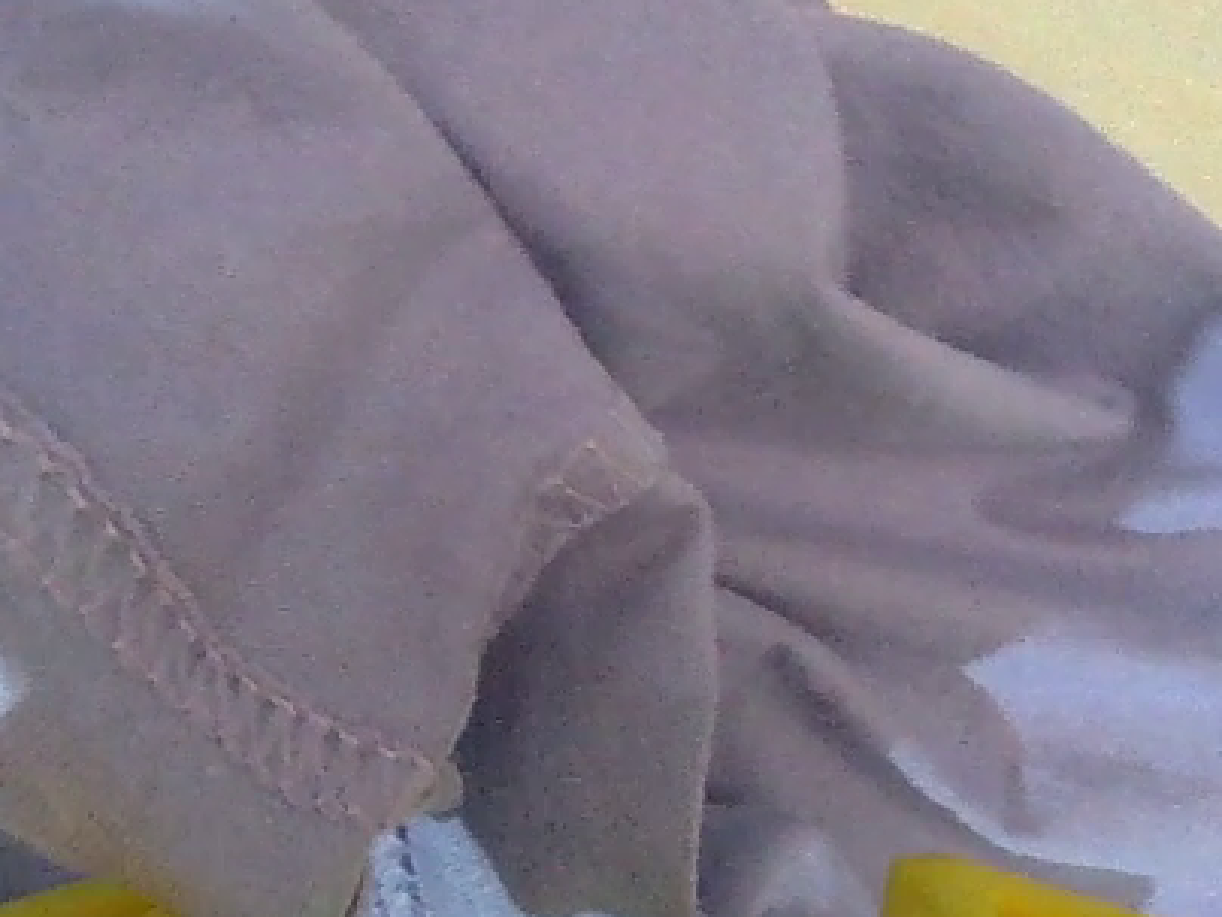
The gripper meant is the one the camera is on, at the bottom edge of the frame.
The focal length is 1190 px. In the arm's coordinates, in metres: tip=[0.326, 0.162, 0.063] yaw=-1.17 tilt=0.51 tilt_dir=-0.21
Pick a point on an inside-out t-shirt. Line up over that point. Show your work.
Inside-out t-shirt: at (207, 213)
Where the gripper would land: (526, 843)
Gap right in the image ≈ -0.028 m
Gap up in the image ≈ 0.053 m
Image right, in the arm's axes = (cos(yaw), sin(yaw)) = (cos(-1.17), sin(-1.17)) = (0.390, -0.921)
Image up, in the arm's axes = (-sin(yaw), cos(yaw)) = (0.921, 0.390)
Move = gap right · image right + gap up · image up = -0.028 · (0.390, -0.921) + 0.053 · (0.921, 0.390) = (0.038, 0.046) m
Target = tip + move = (0.326, 0.162) + (0.038, 0.046) = (0.364, 0.208) m
Length of the move = √(0.038² + 0.046²) = 0.060 m
Lined up already (within 0.02 m)? 0.060 ≥ 0.02, so no
